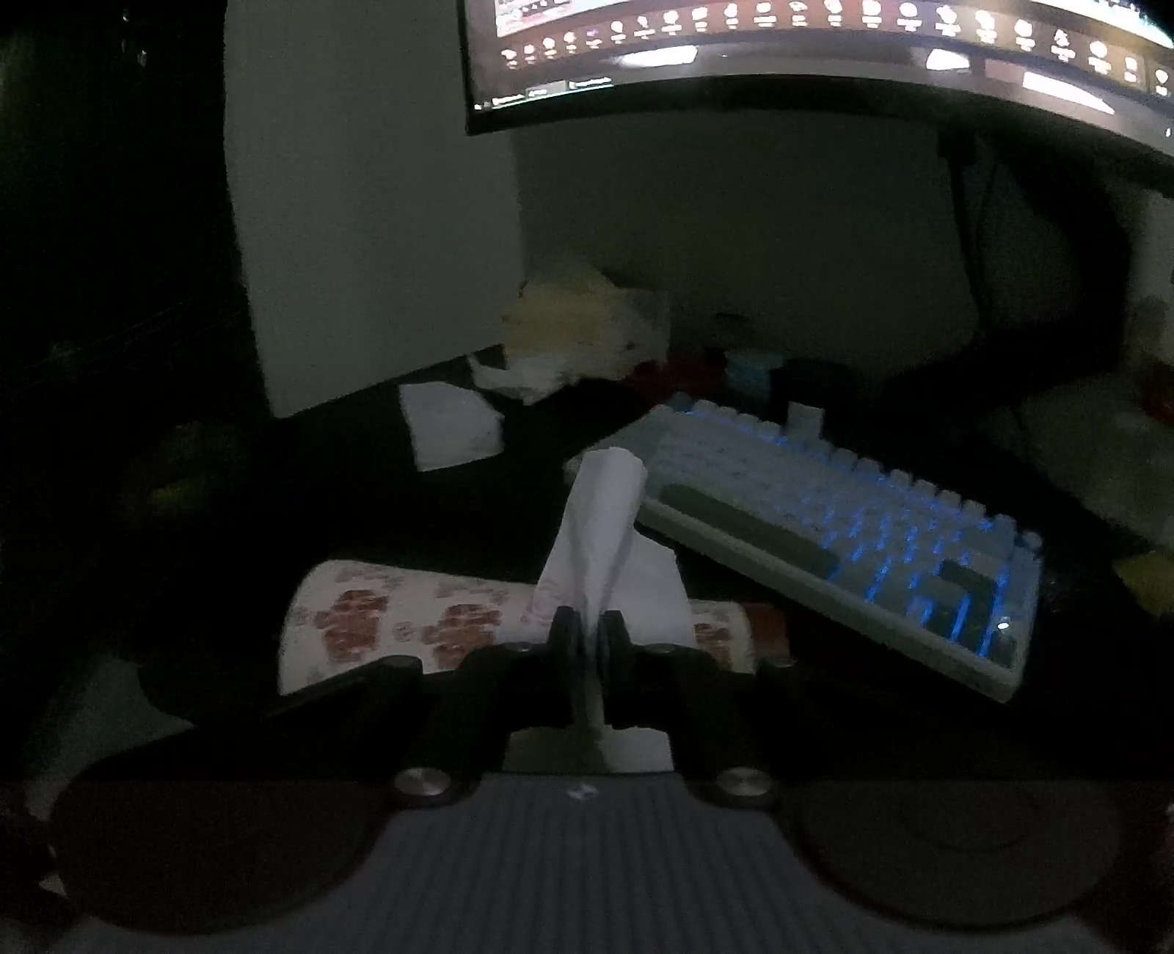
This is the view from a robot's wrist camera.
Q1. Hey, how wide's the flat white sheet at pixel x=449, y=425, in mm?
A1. That'd be about 77 mm.

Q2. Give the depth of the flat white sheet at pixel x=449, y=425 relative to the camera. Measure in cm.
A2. 43.6 cm or so.

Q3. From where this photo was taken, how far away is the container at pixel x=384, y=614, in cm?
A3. Maybe 17.0 cm.

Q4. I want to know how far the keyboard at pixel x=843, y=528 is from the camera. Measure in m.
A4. 0.302 m or so.

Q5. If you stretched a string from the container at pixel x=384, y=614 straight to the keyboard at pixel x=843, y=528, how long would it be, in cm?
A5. It's about 25.7 cm.

